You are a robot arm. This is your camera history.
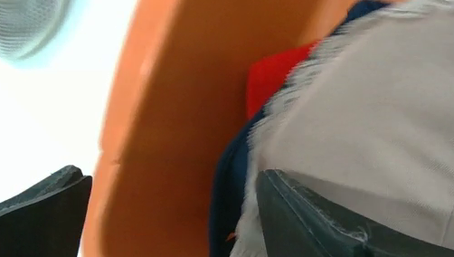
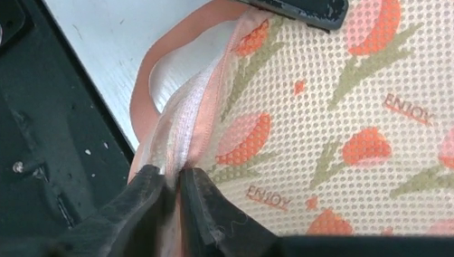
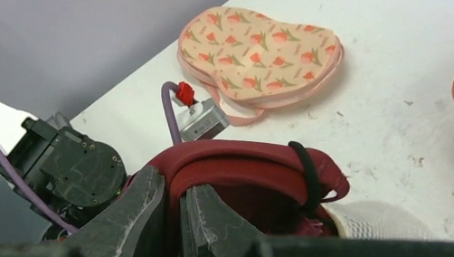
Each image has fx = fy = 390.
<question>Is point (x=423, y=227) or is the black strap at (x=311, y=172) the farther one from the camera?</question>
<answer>point (x=423, y=227)</answer>
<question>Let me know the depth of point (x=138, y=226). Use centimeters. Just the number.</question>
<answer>8.5</answer>
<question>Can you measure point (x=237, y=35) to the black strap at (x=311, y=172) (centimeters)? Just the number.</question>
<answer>61.4</answer>
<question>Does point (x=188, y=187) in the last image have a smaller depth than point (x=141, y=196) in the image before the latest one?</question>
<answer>No</answer>
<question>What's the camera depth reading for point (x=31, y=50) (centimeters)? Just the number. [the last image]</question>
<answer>69.6</answer>
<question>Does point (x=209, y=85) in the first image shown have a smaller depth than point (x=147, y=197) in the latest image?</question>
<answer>No</answer>
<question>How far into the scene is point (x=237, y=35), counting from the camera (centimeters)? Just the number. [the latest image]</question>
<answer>74.8</answer>
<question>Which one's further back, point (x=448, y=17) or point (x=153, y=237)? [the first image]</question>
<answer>point (x=153, y=237)</answer>
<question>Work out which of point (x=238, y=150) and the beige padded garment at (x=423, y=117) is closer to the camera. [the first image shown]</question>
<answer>beige padded garment at (x=423, y=117)</answer>
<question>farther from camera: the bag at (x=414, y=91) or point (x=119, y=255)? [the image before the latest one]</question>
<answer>bag at (x=414, y=91)</answer>
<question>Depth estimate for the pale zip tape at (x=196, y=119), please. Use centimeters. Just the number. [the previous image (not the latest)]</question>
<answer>16.3</answer>
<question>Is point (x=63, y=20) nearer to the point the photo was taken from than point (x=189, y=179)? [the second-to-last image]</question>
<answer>No</answer>
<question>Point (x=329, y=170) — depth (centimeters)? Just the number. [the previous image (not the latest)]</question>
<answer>18.2</answer>
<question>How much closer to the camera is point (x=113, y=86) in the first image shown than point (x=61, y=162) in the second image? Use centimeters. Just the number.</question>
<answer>8.4</answer>
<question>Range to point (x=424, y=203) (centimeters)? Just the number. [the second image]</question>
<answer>18.6</answer>
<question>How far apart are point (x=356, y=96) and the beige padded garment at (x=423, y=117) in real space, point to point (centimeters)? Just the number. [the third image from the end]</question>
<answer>2.2</answer>
